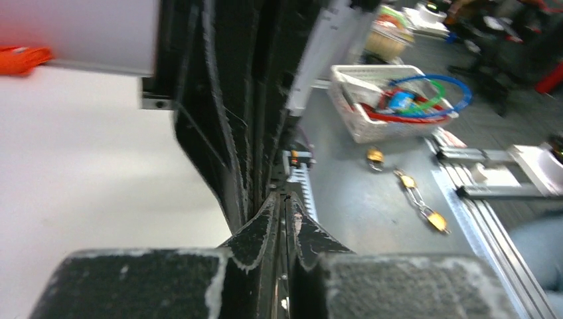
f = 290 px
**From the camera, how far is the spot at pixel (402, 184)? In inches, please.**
26.1

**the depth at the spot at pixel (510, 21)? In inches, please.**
107.0

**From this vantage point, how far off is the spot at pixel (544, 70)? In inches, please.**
96.2

